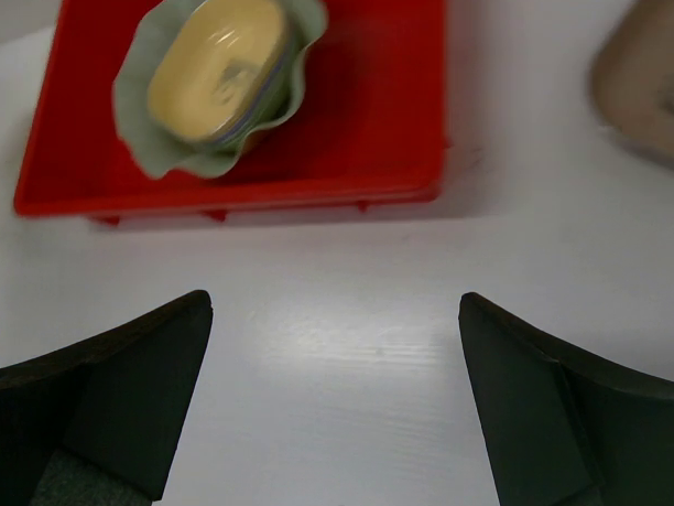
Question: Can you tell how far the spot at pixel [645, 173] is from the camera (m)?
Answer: 0.286 metres or so.

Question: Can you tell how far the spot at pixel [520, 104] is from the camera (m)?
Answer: 0.332 metres or so.

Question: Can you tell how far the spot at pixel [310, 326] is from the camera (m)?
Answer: 0.364 metres or so.

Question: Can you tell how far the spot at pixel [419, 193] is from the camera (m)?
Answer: 0.279 metres or so.

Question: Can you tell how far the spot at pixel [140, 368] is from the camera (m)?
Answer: 0.102 metres or so.

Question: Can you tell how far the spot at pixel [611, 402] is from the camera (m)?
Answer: 0.061 metres or so.

